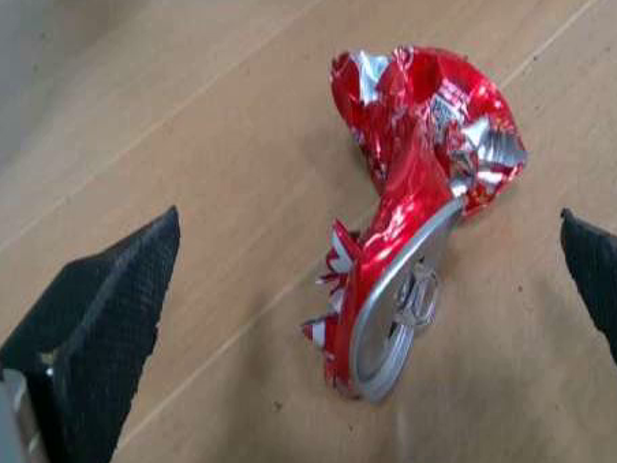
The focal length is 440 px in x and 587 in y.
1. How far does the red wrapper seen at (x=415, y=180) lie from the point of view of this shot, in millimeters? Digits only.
134
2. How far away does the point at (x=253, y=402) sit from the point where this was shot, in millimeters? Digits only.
166
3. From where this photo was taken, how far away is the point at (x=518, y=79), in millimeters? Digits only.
207
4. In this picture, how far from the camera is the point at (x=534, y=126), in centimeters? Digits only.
19.0
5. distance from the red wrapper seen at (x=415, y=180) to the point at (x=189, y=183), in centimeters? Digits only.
14.6
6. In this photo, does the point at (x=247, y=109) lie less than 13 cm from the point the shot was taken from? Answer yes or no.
No
